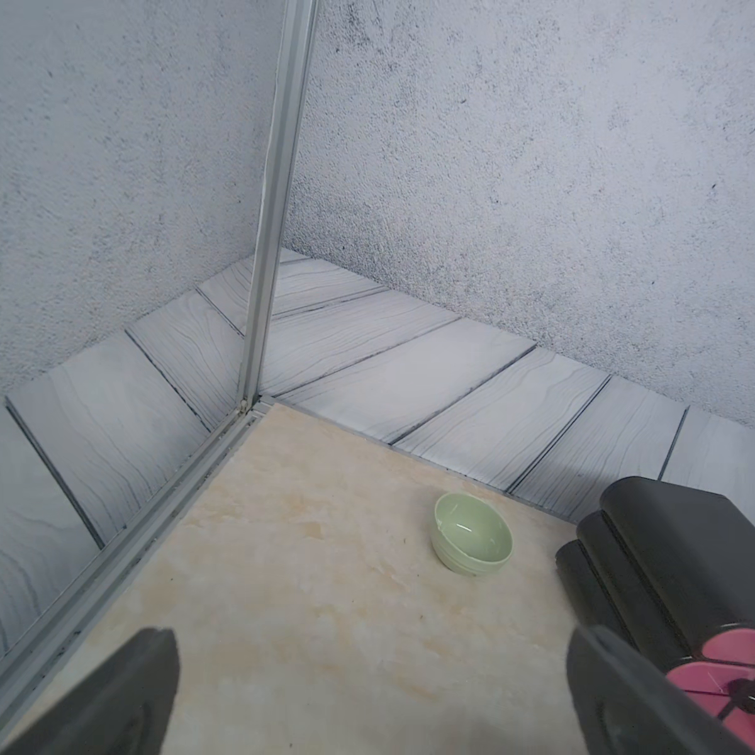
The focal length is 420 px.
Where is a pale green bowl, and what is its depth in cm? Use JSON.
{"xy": [481, 538], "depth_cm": 59.3}
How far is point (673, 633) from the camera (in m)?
0.44
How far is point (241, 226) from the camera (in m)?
0.56
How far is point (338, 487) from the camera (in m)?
0.63
